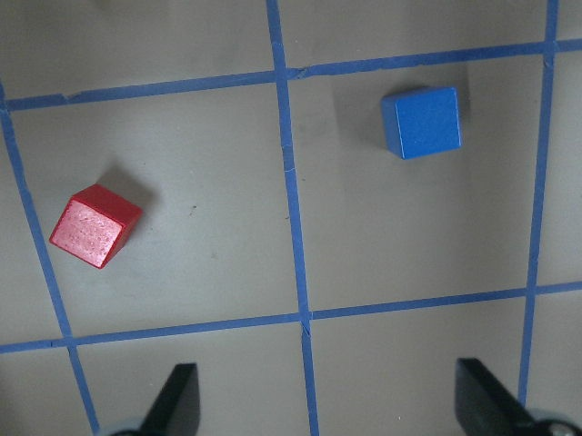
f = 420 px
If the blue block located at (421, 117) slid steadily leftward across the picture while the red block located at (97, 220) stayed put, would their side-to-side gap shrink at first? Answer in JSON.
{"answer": "yes"}
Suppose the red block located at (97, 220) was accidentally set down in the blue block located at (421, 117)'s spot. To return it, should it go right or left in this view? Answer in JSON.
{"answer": "left"}
